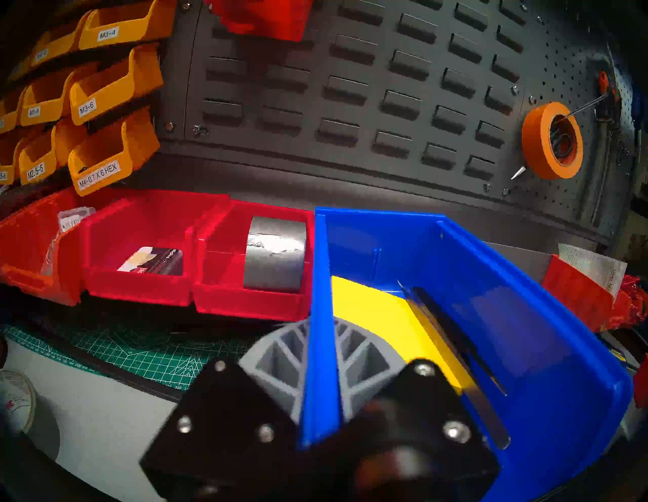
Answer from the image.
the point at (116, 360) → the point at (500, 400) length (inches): 13.9
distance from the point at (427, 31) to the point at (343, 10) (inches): 4.4
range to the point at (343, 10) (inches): 9.6
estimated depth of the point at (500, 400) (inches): 5.1
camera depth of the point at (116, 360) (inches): 9.1
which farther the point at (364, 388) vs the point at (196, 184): point at (196, 184)
